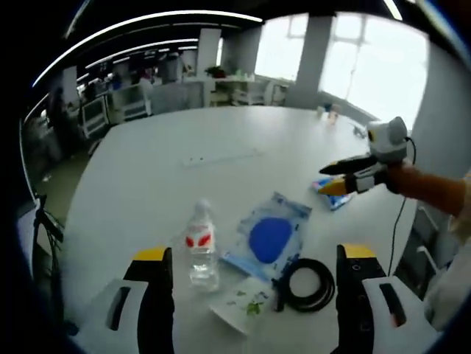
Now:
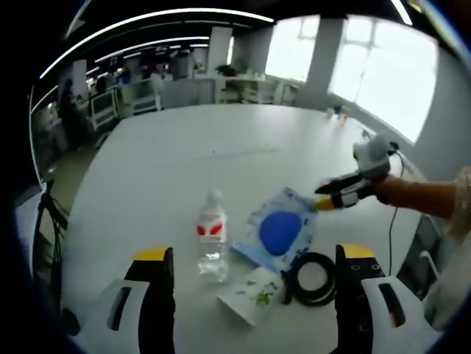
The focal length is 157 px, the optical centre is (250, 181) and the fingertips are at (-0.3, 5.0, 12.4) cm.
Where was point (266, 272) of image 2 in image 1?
[256, 281]
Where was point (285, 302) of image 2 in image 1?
[278, 309]
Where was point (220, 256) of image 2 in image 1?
[209, 267]
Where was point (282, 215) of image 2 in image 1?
[272, 222]
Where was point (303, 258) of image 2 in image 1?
[295, 265]
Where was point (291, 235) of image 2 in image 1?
[282, 242]
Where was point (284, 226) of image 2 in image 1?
[274, 232]
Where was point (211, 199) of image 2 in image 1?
[199, 209]
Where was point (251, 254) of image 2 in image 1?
[241, 263]
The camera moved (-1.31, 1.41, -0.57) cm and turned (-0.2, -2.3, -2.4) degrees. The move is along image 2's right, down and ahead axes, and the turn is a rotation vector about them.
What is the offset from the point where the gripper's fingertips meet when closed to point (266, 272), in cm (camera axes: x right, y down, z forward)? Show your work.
Same point in image 1: (256, 281)
Lens distortion: too large to triangulate
Depth by eye: about 19.8 cm
Right of the camera: about 2.3 cm
Down from the camera: about 13.0 cm
Offset = (right, down, depth) - fingertips = (2.3, 13.0, 19.8) - (-0.3, 5.0, 12.4) = (2.6, 8.0, 7.4) cm
Between the fingers? no
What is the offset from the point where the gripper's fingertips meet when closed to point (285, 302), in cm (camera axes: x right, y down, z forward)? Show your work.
Same point in image 1: (278, 309)
Lens distortion: too large to triangulate
Depth by eye: about 19.6 cm
Right of the camera: about 5.9 cm
Down from the camera: about 19.6 cm
Offset = (right, down, depth) - fingertips = (5.9, 19.6, 19.6) - (-0.3, 5.0, 12.4) = (6.2, 14.6, 7.2) cm
Between the fingers? no
